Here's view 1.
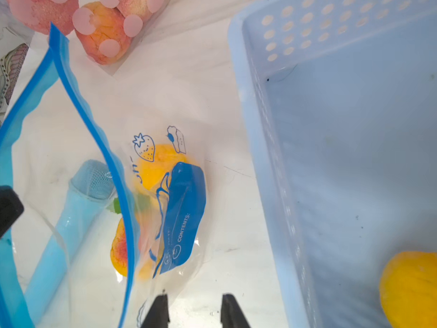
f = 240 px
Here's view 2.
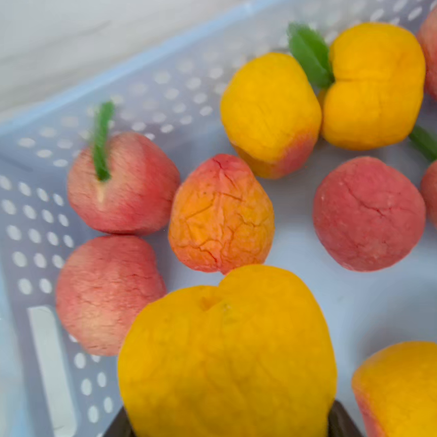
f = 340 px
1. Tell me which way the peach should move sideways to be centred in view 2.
Left.
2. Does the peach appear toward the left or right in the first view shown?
Left.
